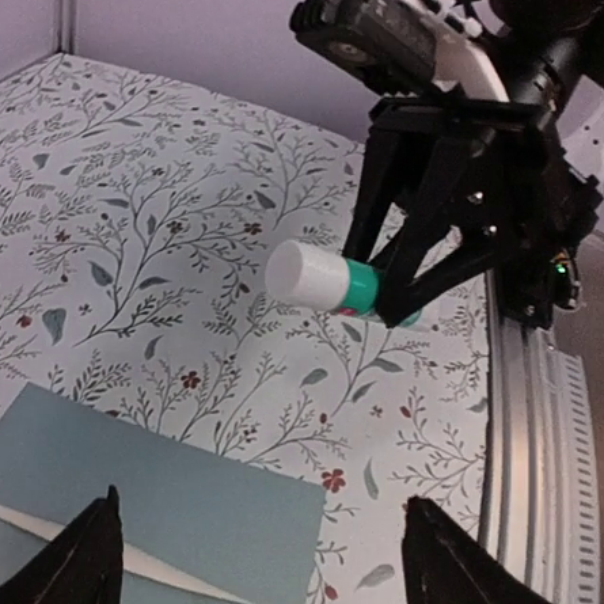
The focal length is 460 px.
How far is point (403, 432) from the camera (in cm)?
33.2
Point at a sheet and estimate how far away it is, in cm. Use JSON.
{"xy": [72, 234], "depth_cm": 39.5}
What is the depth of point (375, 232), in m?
0.20
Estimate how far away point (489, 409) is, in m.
0.36
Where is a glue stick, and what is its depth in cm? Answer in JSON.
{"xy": [308, 277], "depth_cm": 16.3}
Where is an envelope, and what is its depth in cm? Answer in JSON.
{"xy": [235, 525], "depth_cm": 26.2}
